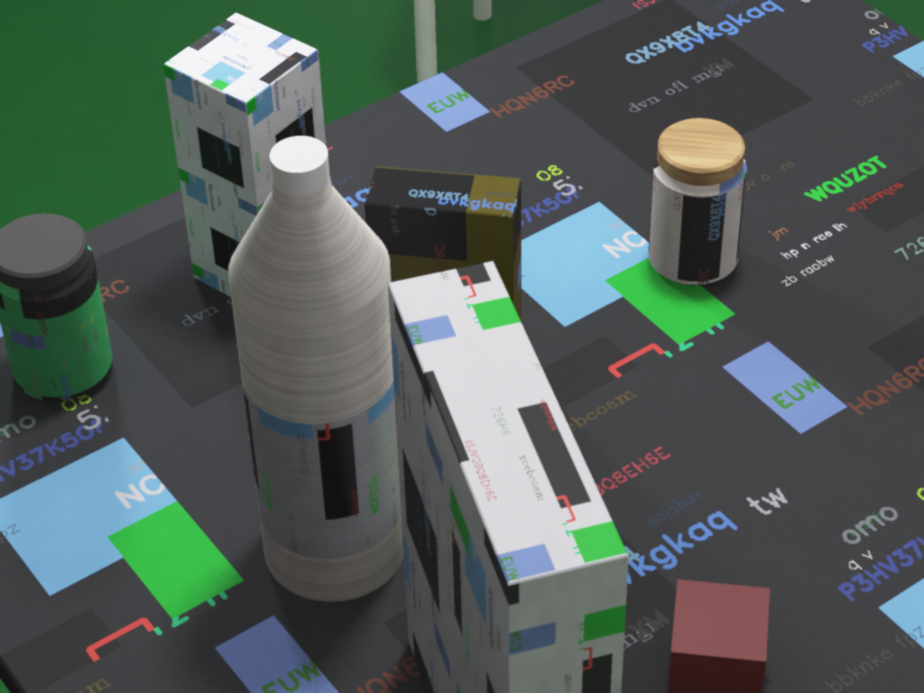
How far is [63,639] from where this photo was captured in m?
1.26

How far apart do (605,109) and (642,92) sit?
3.6cm

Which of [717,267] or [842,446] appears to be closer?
[842,446]

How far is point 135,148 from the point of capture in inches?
121.24

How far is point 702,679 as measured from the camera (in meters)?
1.19

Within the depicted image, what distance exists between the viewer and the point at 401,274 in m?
1.33

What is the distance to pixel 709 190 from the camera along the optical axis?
4.641 ft

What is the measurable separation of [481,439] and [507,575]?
0.269 feet

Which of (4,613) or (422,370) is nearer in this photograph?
(422,370)

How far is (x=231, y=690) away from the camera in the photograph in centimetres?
123.3

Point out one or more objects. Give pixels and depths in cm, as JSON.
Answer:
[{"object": "block", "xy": [718, 638], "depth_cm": 118.8}, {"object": "box", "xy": [496, 503], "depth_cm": 94.8}]

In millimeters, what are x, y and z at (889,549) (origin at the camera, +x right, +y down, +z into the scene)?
(263, 125, 1301)

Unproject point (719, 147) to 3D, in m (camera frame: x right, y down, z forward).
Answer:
(0.173, -0.134, 1.420)

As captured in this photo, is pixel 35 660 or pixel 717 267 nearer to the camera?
pixel 35 660

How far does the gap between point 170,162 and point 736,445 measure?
1.82m

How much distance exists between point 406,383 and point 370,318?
8.3 cm

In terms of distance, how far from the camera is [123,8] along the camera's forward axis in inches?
131.31

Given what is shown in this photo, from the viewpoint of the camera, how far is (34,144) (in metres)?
3.09
